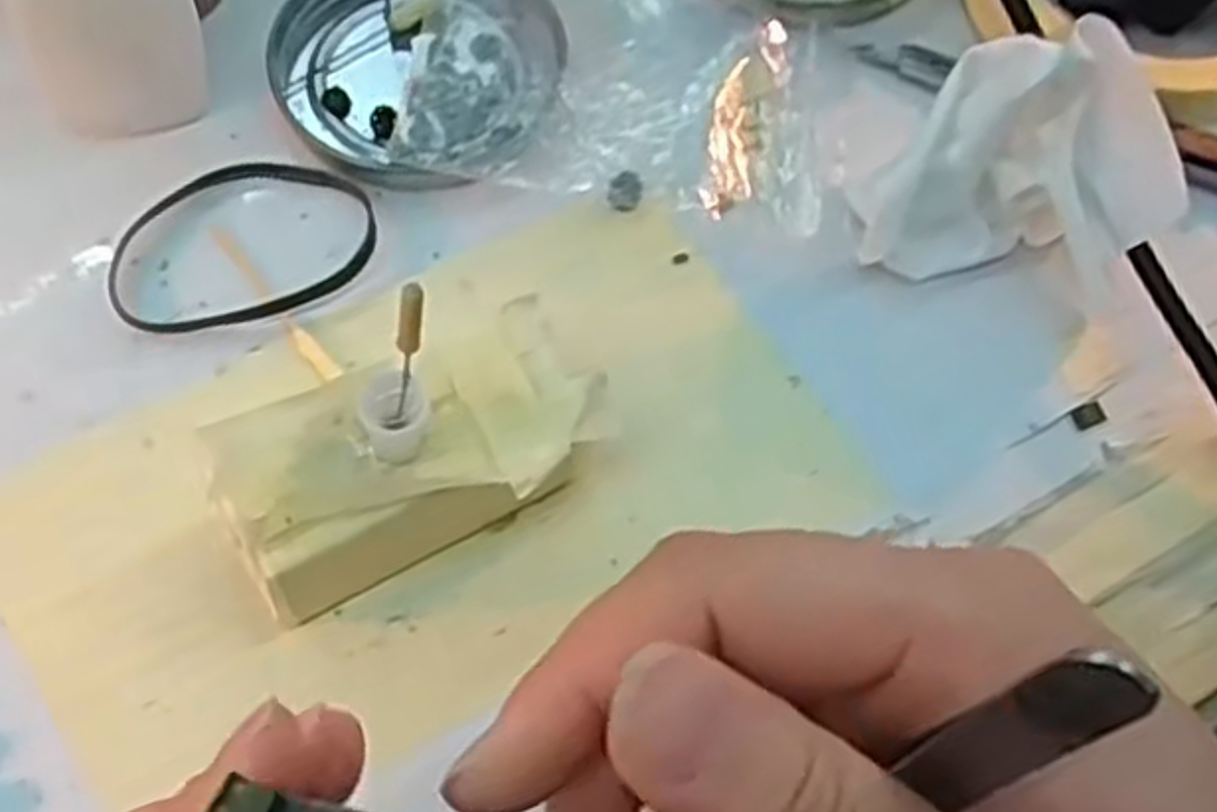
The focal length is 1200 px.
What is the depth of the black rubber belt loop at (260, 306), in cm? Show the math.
Edge pixels: (106, 273), (377, 218)
Physical size ≈ 7.2 cm
Apparent size = √((377 - 106)² + (273 - 218)²) = 277 px
Distance = focal length · physical size / apparent size = 1200 · 7.2 / 277 = 31.2 cm
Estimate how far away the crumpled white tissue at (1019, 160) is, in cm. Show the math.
Edge pixels: (850, 194), (1188, 194)
Physical size ≈ 8.3 cm
Apparent size = 1188 - 850 = 338 px
Distance = focal length · physical size / apparent size = 1200 · 8.3 / 338 = 29.5 cm
